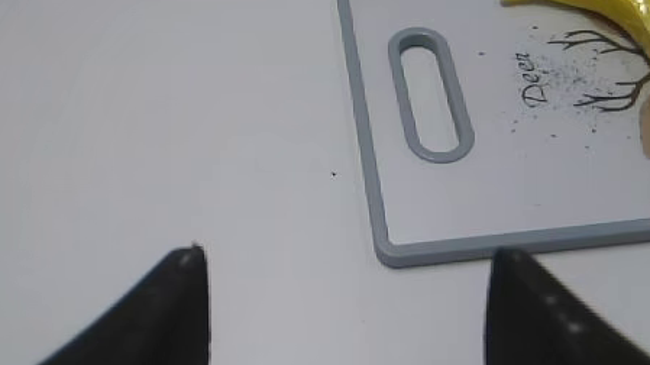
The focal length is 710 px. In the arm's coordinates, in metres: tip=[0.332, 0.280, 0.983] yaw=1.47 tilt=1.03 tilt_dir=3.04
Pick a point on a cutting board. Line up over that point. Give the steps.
Cutting board: at (572, 152)
Going straight down, the gripper lands: below the image
Error right in the image ≈ 0.134 m
Error up in the image ≈ 0.190 m
Image right, in the arm's axes = (cos(yaw), sin(yaw)) = (cos(1.47), sin(1.47)) = (0.101, 0.995)
Image up, in the arm's axes = (-sin(yaw), cos(yaw)) = (-0.995, 0.101)
Move = error right · image right + error up · image up = 0.134 · (0.101, 0.995) + 0.190 · (-0.995, 0.101) = (-0.176, 0.153) m
Target = tip + move = (0.332, 0.280) + (-0.176, 0.153) = (0.156, 0.433) m
Distance to move = √((-0.176)² + 0.153²) = 0.233 m
Already lined up (within 0.02 m)? 0.233 ≥ 0.02, so no
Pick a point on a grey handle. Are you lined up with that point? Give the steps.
Grey handle: at (406, 39)
Going straight down, the gripper lands: below the image
Error right in the image ≈ 0.043 m
Error up in the image ≈ 0.289 m
Image right, in the arm's axes = (cos(yaw), sin(yaw)) = (cos(1.47), sin(1.47)) = (0.101, 0.995)
Image up, in the arm's axes = (-sin(yaw), cos(yaw)) = (-0.995, 0.101)
Move = error right · image right + error up · image up = 0.043 · (0.101, 0.995) + 0.289 · (-0.995, 0.101) = (-0.283, 0.072) m
Target = tip + move = (0.332, 0.280) + (-0.283, 0.072) = (0.049, 0.352) m
Distance to move = √((-0.283)² + 0.072²) = 0.292 m
Lined up (within 0.02 m)? 0.292 ≥ 0.02, so no
